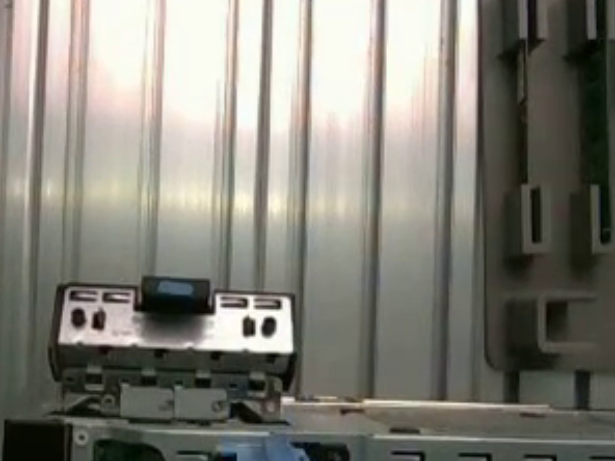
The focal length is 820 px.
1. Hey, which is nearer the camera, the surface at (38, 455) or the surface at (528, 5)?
the surface at (38, 455)
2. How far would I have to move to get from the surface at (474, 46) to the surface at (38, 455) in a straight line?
around 33.0 centimetres
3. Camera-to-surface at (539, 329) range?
around 41.5 centimetres
